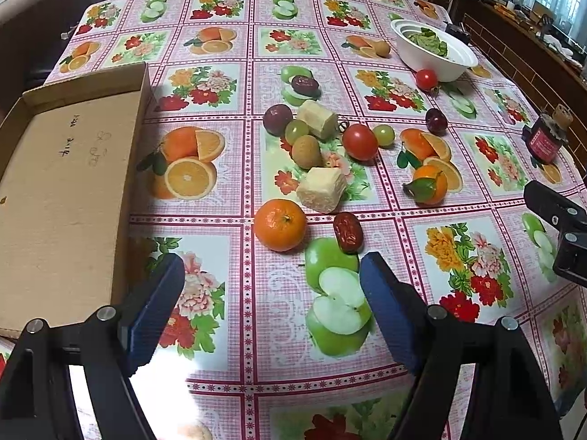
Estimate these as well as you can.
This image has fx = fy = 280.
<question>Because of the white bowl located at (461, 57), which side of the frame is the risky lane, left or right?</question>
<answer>Right</answer>
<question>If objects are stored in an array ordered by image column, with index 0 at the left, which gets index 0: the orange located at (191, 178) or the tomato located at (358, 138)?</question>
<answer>The orange</answer>
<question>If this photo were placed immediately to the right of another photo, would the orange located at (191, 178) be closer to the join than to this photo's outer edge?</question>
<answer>Yes</answer>
